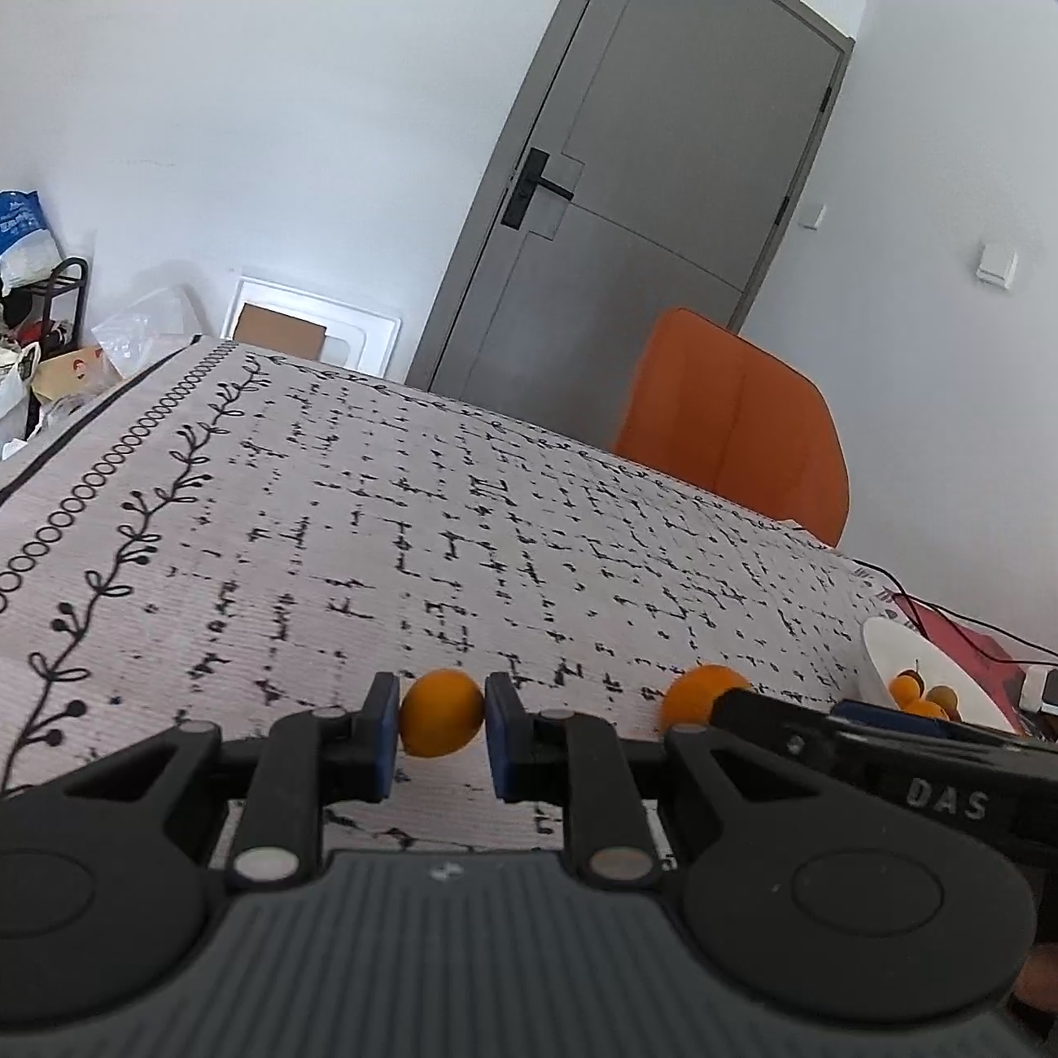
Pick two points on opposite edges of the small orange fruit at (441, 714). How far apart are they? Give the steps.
Actual size ≈ 2.0 cm
Edge pixels: (441, 670), (441, 756)
Size in pixels = 756 - 670 = 86 px
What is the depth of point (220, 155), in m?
1.284
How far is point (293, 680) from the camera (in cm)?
18.3
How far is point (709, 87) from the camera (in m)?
1.217
